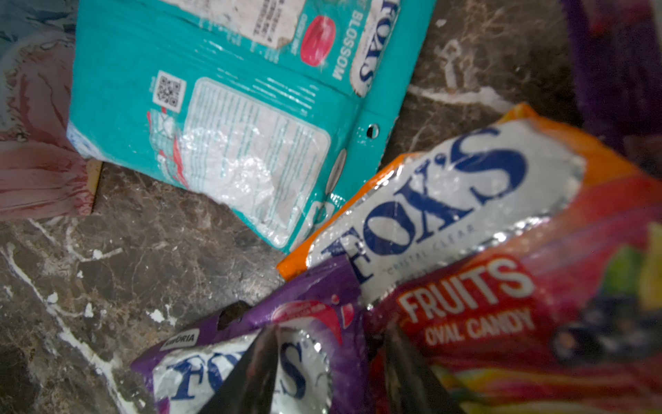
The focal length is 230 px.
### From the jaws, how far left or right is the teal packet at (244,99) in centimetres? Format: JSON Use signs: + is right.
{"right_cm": -3.5}

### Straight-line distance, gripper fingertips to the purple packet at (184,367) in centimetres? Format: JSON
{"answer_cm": 7.3}

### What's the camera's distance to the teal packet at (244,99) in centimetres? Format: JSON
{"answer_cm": 9.2}

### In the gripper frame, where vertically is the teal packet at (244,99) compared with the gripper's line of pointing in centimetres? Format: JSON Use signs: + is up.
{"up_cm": 8.2}

